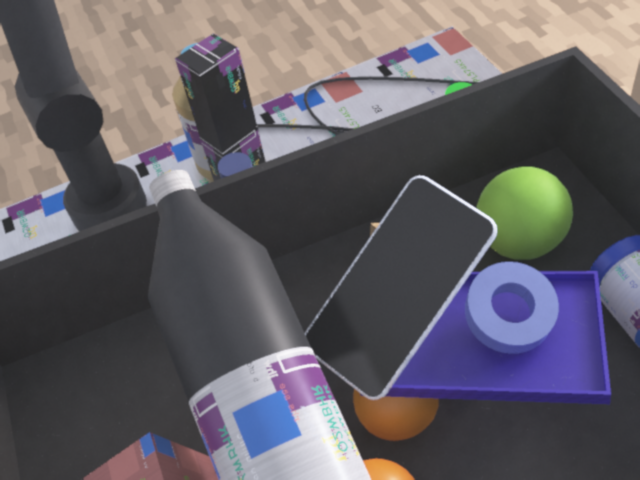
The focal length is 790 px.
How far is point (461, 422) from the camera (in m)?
0.63
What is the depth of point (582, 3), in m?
2.22
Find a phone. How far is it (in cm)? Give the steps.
Pixel: (399, 286)
Endpoints: (337, 374), (459, 198)
Size in pixels = √((459 - 337)² + (374 - 198)²) = 214 px
True size ≈ 15.5 cm
Distance from the camera = focal length · true size / size in pixels = 790 · 15.5 / 214 = 57.2 cm
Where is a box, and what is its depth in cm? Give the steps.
Pixel: (220, 101)
Endpoints: (202, 40), (237, 151)
Size in pixels = √((237 - 202)² + (151 - 40)²) = 116 px
True size ≈ 10.7 cm
Distance from the camera = focal length · true size / size in pixels = 790 · 10.7 / 116 = 72.9 cm
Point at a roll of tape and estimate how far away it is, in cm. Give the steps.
Pixel: (522, 287)
Endpoints: (470, 287), (551, 327)
Size in pixels = √((551 - 470)² + (327 - 287)²) = 90 px
True size ≈ 6.4 cm
Distance from the camera = focal length · true size / size in pixels = 790 · 6.4 / 90 = 56.2 cm
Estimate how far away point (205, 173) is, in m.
0.84
